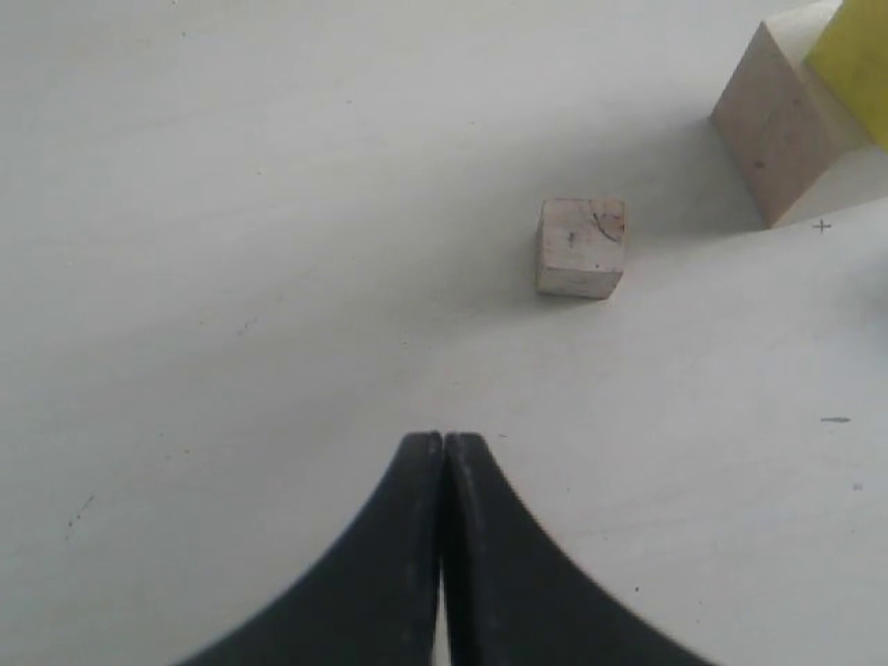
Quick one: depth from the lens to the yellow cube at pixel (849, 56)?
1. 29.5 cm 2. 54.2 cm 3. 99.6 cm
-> 1. 29.5 cm
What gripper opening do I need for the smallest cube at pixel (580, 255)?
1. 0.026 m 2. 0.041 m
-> 2. 0.041 m
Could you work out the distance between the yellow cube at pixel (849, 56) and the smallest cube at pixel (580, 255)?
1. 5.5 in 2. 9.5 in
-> 1. 5.5 in
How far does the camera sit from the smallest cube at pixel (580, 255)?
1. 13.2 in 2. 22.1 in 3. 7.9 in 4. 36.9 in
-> 1. 13.2 in
